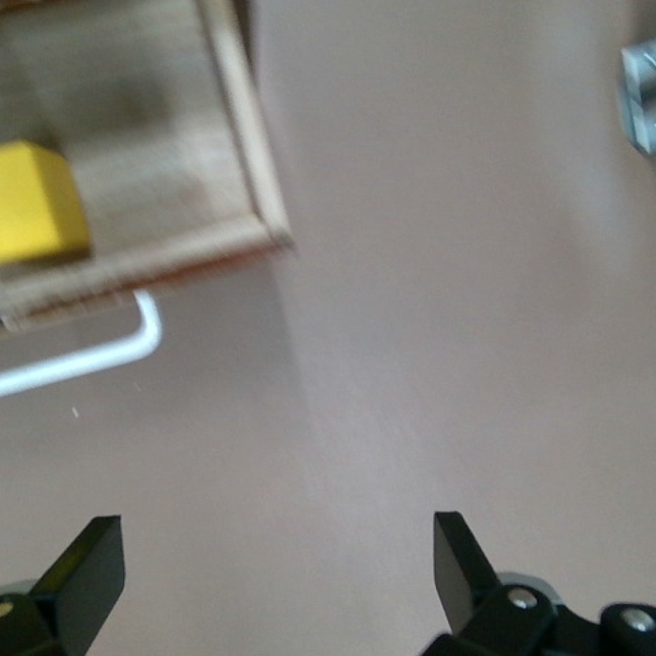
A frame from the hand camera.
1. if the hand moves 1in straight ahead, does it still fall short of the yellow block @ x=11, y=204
yep
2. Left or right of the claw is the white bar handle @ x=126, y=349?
Compared with the jaws, the white bar handle @ x=126, y=349 is off to the left.
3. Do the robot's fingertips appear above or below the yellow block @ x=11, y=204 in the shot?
In the shot, the robot's fingertips are below the yellow block @ x=11, y=204.
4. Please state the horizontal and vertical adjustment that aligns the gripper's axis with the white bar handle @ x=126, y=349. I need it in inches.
The alignment correction needed for the white bar handle @ x=126, y=349 in the gripper frame is 3.6in left and 1.4in up.
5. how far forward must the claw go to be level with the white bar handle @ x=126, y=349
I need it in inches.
The white bar handle @ x=126, y=349 lies ahead of the gripper tips, along the gripper axis, by 5.2in.
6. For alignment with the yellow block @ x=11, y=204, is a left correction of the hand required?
yep
